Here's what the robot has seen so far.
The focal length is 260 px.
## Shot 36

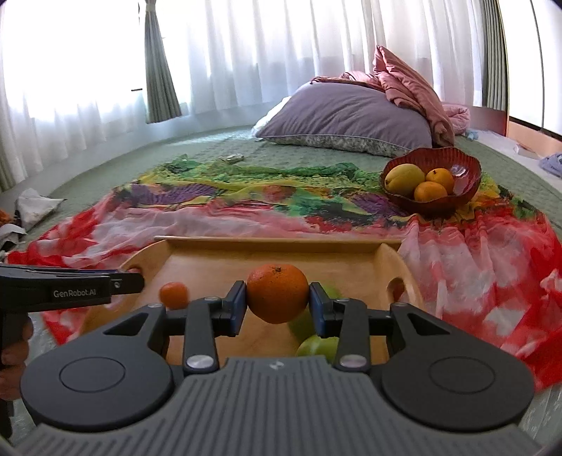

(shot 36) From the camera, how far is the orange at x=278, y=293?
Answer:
~11.9cm.
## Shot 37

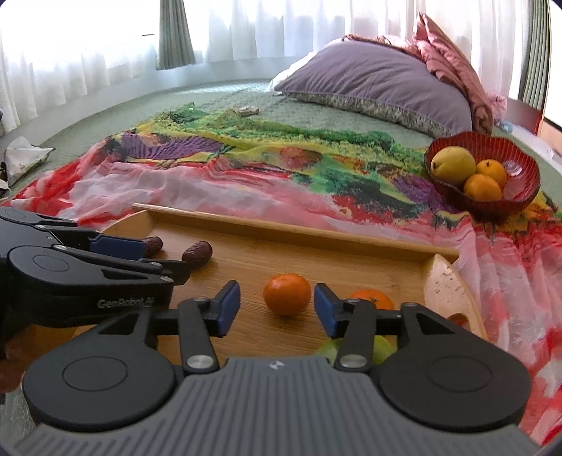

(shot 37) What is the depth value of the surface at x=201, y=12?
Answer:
~119.9cm.
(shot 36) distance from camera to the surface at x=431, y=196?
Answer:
~41.3cm.
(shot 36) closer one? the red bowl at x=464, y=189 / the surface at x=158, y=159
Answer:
The red bowl at x=464, y=189.
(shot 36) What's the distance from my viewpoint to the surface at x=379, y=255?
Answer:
~32.2cm.
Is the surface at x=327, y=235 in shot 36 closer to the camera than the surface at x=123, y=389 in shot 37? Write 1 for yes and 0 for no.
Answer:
0
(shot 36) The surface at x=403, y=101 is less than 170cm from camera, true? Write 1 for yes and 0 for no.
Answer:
1
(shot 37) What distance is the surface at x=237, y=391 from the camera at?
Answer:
~4.7cm.
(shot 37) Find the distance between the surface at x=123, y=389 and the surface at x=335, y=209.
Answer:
~30.5cm.
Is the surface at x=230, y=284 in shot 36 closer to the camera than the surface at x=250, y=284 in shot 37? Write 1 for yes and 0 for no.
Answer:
0
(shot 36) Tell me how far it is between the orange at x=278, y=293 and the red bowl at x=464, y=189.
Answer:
~45.3cm.
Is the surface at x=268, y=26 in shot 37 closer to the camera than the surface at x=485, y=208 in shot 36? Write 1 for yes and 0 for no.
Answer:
0
